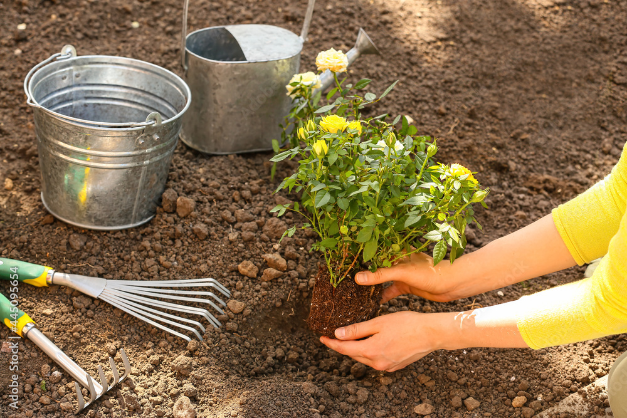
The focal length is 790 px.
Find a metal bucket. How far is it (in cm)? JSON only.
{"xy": [104, 136], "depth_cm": 121.7}
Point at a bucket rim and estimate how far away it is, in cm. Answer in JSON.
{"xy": [99, 124], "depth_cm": 117.3}
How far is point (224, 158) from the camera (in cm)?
148.6
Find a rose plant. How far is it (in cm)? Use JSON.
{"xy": [371, 204], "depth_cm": 105.4}
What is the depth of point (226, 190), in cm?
141.2
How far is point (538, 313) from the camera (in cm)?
101.0
